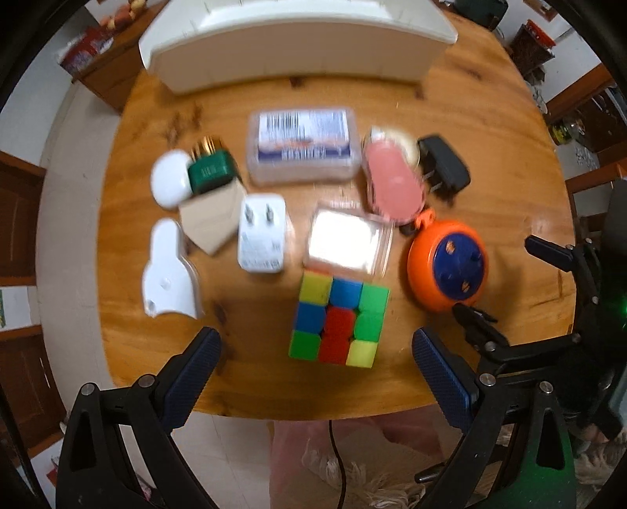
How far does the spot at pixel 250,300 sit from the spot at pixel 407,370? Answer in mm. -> 149
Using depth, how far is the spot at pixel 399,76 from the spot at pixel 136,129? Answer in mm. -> 288
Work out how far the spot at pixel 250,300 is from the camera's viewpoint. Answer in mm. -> 188
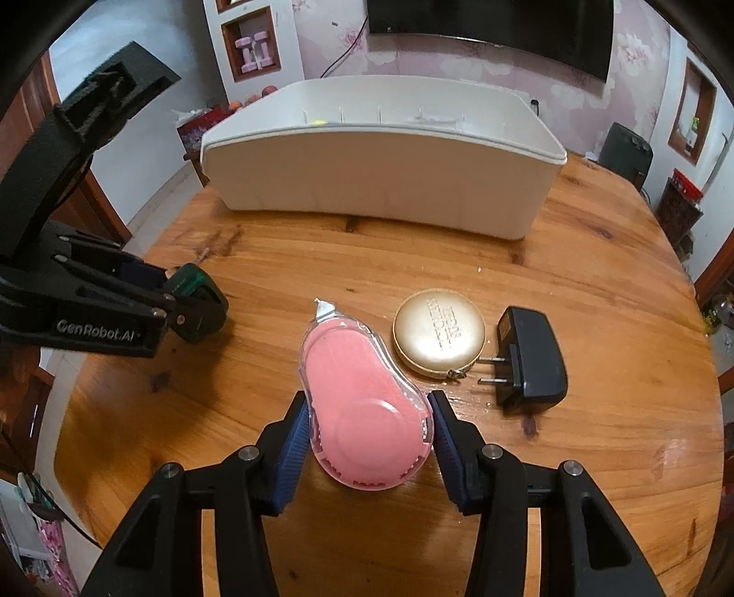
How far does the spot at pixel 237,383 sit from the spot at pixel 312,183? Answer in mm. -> 153
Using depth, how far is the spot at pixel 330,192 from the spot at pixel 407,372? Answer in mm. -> 145
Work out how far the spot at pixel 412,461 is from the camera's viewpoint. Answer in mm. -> 95
